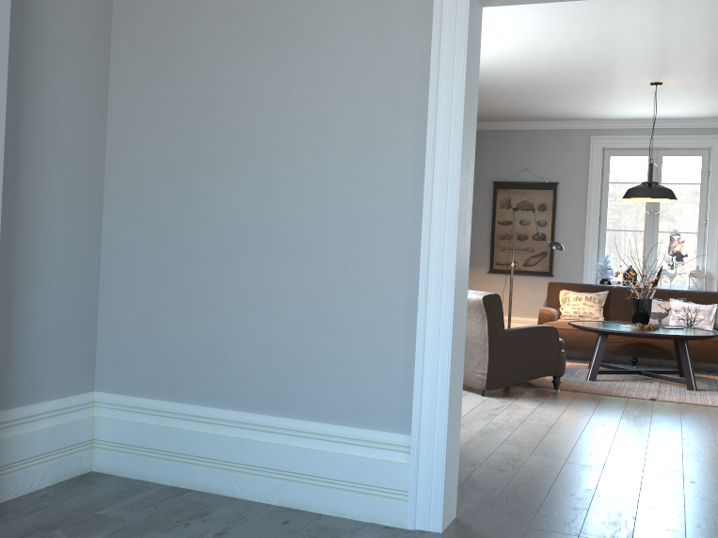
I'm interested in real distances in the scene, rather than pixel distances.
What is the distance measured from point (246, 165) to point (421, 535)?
1650mm

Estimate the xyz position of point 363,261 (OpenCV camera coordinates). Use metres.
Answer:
(0.02, -0.03, 3.34)

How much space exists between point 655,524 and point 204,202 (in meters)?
2.31

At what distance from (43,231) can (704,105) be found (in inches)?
291

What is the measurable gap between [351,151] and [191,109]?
783 mm

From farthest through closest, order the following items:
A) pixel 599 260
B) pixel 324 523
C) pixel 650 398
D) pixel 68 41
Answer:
pixel 599 260, pixel 650 398, pixel 68 41, pixel 324 523

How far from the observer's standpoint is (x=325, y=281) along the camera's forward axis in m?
3.39

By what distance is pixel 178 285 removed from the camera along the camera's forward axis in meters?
3.64

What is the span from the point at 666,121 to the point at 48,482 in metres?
8.27

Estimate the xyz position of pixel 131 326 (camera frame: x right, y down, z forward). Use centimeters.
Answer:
(-103, 26, 372)

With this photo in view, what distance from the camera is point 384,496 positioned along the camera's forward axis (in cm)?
327

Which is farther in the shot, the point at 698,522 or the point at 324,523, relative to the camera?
the point at 698,522

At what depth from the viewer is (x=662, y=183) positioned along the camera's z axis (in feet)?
32.1

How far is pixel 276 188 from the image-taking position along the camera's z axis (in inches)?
137

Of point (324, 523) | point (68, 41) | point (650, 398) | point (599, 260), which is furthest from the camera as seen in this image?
point (599, 260)

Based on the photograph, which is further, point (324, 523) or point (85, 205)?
point (85, 205)

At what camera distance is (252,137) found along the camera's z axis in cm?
351

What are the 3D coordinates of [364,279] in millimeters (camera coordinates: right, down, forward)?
(21, 43, 3336)

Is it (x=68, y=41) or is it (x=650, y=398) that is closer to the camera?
(x=68, y=41)

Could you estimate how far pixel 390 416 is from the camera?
3.30 meters

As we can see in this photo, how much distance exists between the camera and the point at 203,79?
3.59 metres

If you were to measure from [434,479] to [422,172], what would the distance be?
1.18 meters

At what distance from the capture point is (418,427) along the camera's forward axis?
3.22m
